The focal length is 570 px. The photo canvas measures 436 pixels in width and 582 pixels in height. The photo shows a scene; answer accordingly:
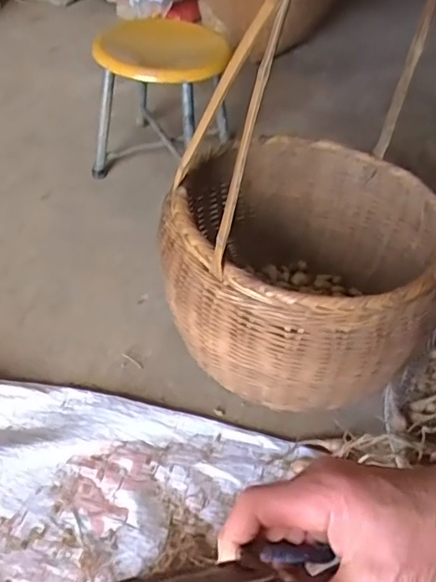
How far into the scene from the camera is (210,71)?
3.629ft

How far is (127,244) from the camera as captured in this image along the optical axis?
1.141 metres

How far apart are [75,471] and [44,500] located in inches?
2.12

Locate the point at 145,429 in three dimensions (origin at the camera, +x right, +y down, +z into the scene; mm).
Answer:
(-106, 202, 842)

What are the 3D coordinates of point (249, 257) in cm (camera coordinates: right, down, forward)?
(5.9, -6.2, 104.9)

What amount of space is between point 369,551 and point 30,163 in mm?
1258

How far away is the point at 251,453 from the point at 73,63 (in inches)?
55.11

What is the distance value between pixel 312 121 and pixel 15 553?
1309 mm

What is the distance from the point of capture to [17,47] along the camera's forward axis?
1.853 meters

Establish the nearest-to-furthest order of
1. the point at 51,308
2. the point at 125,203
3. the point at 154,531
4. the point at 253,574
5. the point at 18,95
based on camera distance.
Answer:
the point at 253,574 < the point at 154,531 < the point at 51,308 < the point at 125,203 < the point at 18,95

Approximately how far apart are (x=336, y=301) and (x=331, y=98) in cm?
114.6

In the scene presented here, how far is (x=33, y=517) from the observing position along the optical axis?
0.751 m

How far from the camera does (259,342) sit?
681 mm

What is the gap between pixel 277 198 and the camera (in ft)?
3.271

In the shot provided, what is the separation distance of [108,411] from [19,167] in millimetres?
745

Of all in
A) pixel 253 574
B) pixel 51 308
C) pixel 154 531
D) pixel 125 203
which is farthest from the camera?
pixel 125 203

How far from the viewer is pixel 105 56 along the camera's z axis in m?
1.132

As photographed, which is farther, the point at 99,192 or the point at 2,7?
the point at 2,7

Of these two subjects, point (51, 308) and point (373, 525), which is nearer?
point (373, 525)

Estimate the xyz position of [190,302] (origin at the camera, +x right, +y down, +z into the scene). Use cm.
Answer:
(-3.5, 1.5, 72.0)

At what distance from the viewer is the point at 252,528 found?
308 mm

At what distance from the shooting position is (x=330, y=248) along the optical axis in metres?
1.022
